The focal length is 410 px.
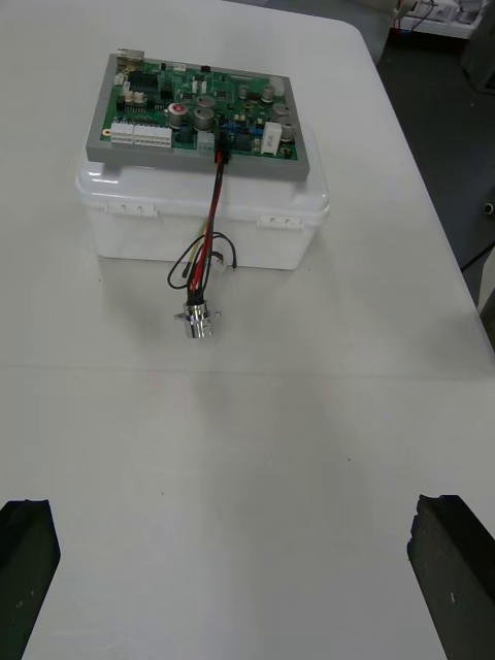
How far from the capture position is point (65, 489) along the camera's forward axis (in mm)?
324

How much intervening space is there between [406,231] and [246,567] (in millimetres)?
471

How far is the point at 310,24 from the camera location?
35.58 inches

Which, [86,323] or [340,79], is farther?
[340,79]

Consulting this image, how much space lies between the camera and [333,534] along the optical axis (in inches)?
13.35

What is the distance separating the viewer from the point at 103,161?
0.342 metres

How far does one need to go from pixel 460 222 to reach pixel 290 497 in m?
1.710

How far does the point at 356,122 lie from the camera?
27.75 inches

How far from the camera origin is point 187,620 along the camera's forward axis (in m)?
0.291

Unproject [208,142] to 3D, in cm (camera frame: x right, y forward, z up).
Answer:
(-3.0, 34.5, 15.9)

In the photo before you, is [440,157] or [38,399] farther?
[440,157]

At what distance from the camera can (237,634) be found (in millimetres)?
291

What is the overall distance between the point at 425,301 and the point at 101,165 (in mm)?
396

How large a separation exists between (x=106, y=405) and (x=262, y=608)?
20.8 cm

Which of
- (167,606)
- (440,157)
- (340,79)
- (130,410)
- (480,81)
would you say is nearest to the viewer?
(167,606)

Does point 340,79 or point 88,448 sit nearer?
point 88,448

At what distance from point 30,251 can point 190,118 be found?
9.01 inches

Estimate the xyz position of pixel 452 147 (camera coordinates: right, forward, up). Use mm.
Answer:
(1036, 1995, 900)

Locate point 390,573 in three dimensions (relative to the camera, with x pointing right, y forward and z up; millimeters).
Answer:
(120, 330, -203)

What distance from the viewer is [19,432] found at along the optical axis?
34.1 cm

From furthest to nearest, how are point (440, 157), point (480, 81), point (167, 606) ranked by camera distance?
point (480, 81)
point (440, 157)
point (167, 606)

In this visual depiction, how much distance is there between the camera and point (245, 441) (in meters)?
0.370

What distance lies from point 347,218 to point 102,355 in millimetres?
374
